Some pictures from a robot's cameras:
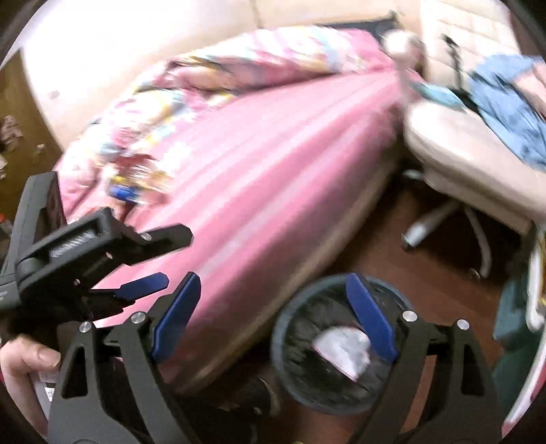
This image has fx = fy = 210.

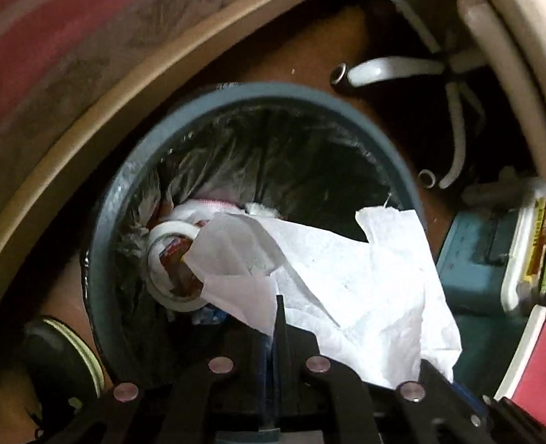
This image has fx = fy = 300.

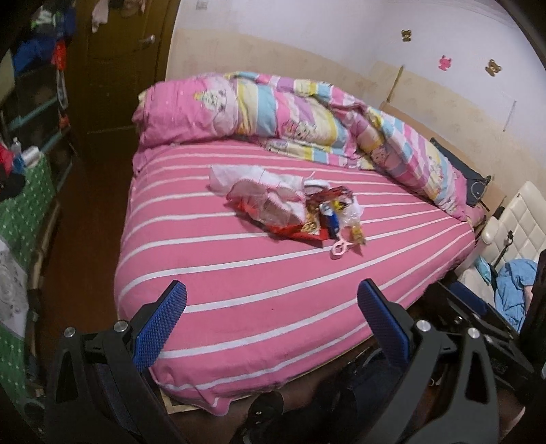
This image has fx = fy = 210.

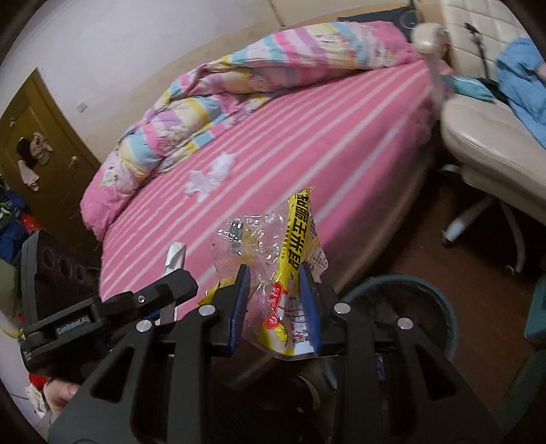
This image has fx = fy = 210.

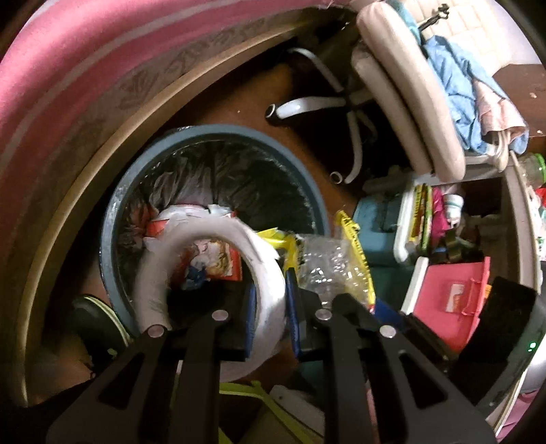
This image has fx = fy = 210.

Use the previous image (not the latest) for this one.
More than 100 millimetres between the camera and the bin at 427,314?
yes

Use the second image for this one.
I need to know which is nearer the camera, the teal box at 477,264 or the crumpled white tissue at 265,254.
the crumpled white tissue

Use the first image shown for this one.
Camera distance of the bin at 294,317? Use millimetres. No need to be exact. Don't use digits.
three hundred sixty-six millimetres

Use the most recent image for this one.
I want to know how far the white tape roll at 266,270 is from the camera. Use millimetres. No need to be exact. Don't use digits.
one hundred five millimetres

